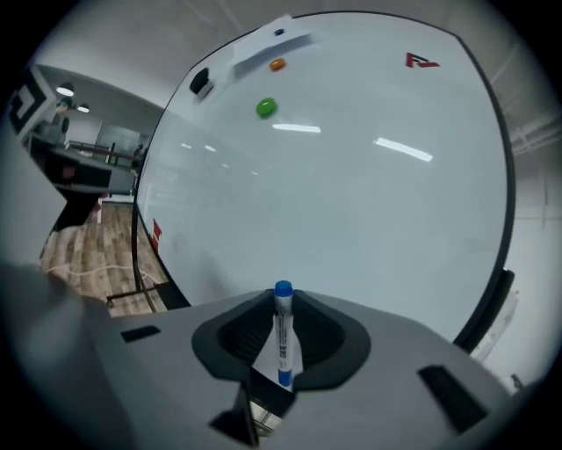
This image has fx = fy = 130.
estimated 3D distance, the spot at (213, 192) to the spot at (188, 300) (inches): 9.7
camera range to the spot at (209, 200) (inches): 7.8
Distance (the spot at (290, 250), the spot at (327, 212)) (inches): 2.2
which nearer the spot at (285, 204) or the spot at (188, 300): spot at (285, 204)
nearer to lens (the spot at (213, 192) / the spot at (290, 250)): spot at (290, 250)
